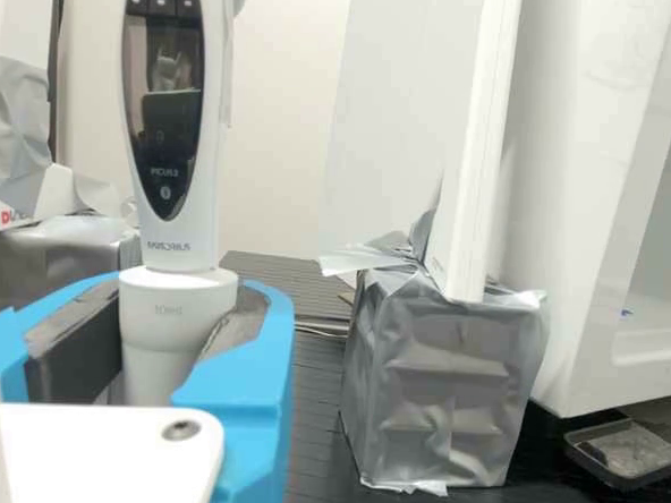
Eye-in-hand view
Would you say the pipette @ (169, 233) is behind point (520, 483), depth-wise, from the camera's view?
no
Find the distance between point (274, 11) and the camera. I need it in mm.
around 1022 mm
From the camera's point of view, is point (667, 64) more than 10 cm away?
yes
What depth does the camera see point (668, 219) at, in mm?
around 513 mm
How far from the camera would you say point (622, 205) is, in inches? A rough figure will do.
around 11 in
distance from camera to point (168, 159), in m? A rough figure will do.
around 0.11 m
